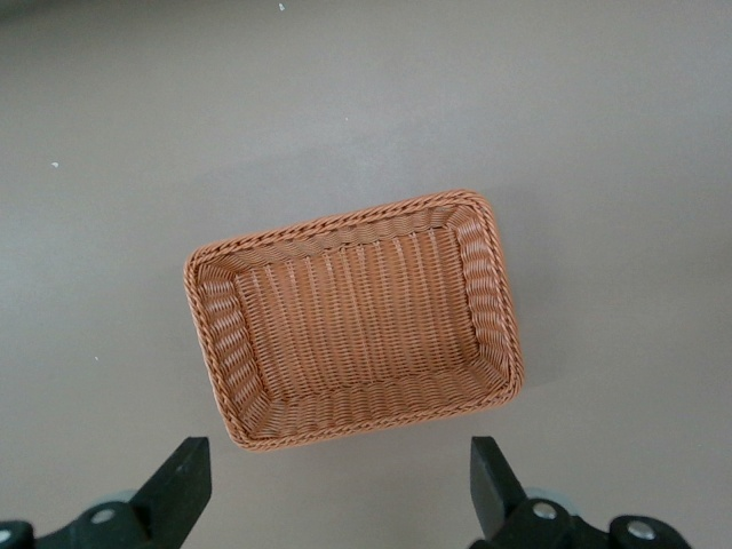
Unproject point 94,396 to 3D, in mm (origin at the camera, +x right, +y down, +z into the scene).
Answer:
(-357, 152, 570)

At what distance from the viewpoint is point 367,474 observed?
1.879 feet

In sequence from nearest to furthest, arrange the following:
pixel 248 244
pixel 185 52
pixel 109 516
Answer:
pixel 109 516 → pixel 248 244 → pixel 185 52

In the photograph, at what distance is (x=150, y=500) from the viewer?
0.374ft

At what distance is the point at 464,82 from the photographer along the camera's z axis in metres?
0.509

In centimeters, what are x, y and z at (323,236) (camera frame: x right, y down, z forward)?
(-5.1, -4.8, 48.8)

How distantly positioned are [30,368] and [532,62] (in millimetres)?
727

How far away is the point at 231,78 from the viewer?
1.691 ft

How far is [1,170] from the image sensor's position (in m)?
0.536

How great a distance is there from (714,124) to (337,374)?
53.0 centimetres

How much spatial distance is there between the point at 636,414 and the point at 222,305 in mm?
530

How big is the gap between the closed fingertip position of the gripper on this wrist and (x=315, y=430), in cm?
35.9

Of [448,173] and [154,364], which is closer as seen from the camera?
[448,173]

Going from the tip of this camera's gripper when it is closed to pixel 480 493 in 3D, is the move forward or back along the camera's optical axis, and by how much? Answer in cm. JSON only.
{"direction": "back", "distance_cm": 2.9}

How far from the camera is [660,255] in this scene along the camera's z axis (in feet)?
1.734

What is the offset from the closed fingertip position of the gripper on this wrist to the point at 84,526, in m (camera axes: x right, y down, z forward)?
(-0.054, -0.006, -0.064)

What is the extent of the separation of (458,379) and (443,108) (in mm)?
318

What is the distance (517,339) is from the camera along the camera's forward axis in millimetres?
478

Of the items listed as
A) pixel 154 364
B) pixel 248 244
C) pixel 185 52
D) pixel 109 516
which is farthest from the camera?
pixel 154 364

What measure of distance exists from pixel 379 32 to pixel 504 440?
51.8 centimetres

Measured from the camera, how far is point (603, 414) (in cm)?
55.5

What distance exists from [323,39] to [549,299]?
40.7 cm

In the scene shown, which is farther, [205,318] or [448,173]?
[448,173]

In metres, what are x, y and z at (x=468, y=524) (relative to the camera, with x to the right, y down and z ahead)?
(0.129, 0.320, 0.575)

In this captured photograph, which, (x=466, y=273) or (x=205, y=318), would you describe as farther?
(x=466, y=273)

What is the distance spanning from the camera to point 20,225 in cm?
54.4

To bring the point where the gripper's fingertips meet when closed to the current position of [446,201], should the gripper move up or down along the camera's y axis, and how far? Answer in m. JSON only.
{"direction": "up", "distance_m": 0.144}
